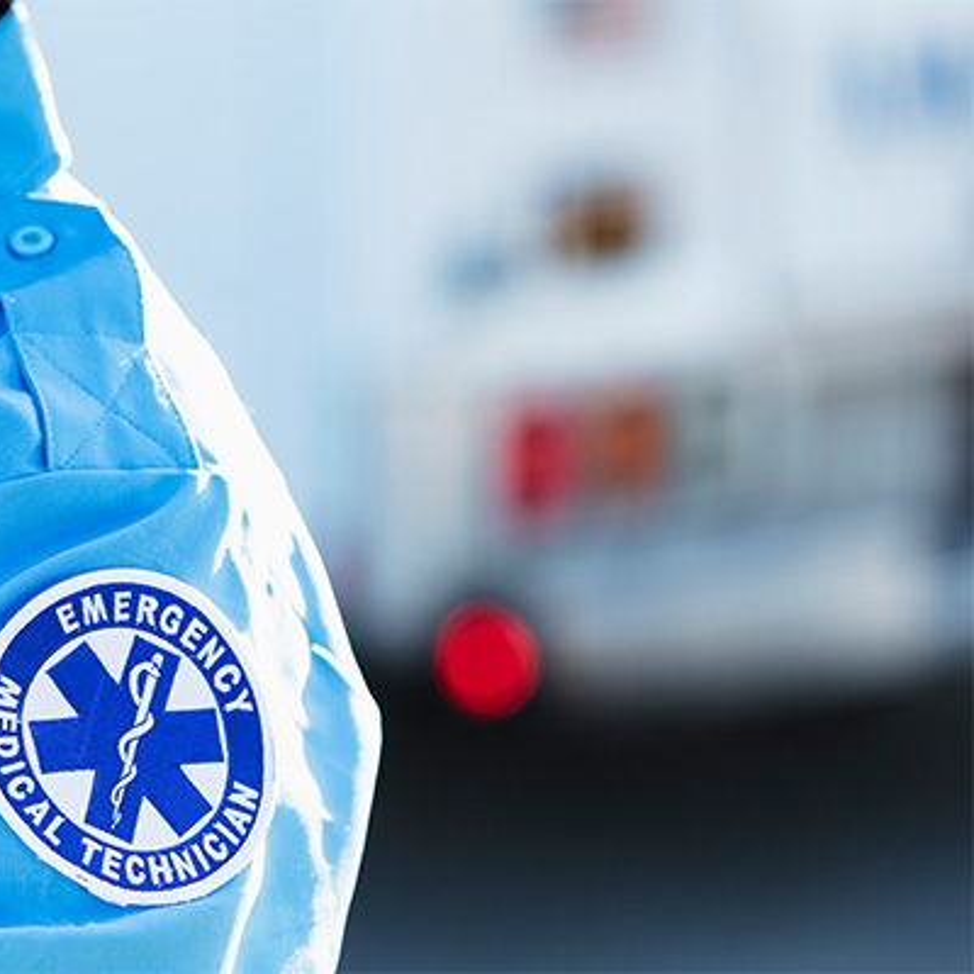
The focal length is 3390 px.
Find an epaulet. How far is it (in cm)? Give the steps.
Pixel: (79, 332)
Endpoints: (13, 200), (144, 466)
Size in pixels = sqrt((144 - 13)^2 + (466 - 200)^2) = 297 px
Actual size ≈ 8.6 cm
Distance from the camera = focal length * actual size / size in pixels = 3390 * 8.6 / 297 = 98.2 cm
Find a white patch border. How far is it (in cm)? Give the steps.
Pixel: (28, 831)
Endpoints: (66, 580), (186, 902)
Size in pixels = sqrt((186 - 66)^2 + (902 - 580)^2) = 344 px
Actual size ≈ 9.2 cm
Distance from the camera = focal length * actual size / size in pixels = 3390 * 9.2 / 344 = 90.7 cm
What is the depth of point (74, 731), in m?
0.911
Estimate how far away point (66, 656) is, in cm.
91.7
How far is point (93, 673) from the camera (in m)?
0.917
